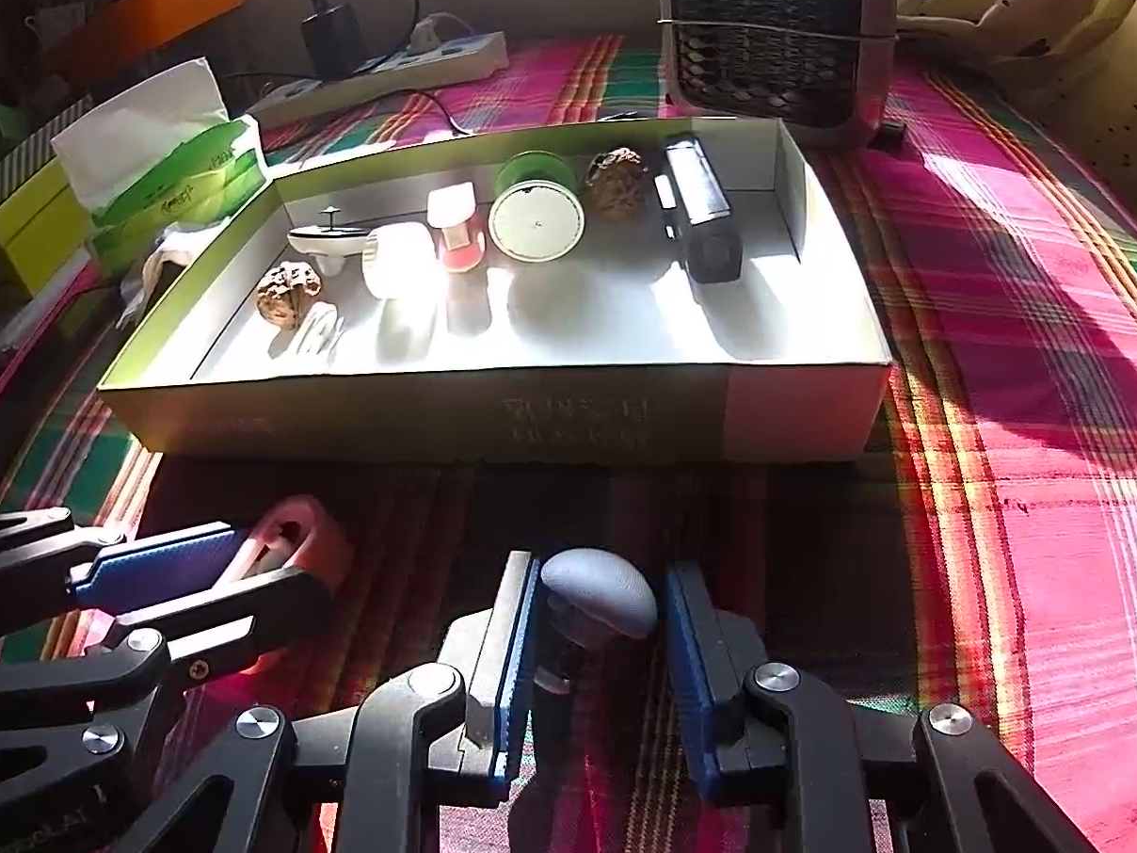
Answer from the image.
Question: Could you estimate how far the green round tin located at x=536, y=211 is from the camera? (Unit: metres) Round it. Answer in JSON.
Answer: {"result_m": 0.19}

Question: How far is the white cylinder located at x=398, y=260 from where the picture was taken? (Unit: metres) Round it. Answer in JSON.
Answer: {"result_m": 0.19}

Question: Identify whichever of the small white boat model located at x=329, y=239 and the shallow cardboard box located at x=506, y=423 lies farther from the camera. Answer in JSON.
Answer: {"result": "small white boat model"}

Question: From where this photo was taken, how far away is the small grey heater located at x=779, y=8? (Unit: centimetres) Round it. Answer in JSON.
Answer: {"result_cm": 20}

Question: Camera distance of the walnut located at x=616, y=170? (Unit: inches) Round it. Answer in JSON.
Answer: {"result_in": 8}

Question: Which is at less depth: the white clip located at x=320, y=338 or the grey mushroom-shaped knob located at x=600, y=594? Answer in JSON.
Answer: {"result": "grey mushroom-shaped knob"}

